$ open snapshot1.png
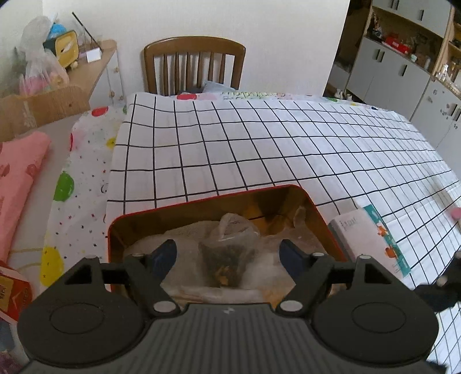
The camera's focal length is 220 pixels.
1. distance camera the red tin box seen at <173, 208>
17.6 cm.
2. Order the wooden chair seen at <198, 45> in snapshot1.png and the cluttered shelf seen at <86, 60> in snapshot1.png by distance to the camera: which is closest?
The cluttered shelf.
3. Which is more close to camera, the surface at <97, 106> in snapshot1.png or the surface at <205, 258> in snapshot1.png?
The surface at <205, 258> in snapshot1.png.
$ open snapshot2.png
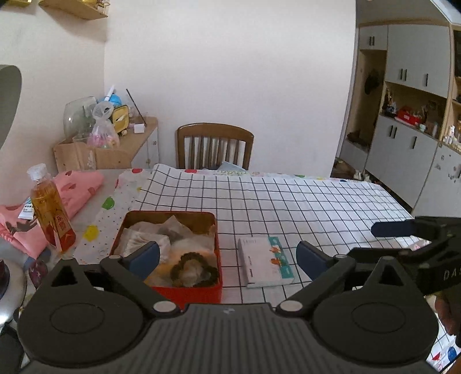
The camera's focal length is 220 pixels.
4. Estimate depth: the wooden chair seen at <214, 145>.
129.8 cm.
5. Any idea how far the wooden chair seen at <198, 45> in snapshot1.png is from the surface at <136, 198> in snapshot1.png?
83.3 cm.
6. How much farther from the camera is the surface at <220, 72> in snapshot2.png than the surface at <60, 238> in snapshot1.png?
92.9 cm.
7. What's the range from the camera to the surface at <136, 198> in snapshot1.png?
24.3 cm.
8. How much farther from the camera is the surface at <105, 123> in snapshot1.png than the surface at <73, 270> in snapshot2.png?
27.0 cm.
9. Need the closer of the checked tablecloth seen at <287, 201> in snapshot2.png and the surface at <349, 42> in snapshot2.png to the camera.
The checked tablecloth seen at <287, 201> in snapshot2.png.
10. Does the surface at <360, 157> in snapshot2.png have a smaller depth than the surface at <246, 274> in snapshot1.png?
No.
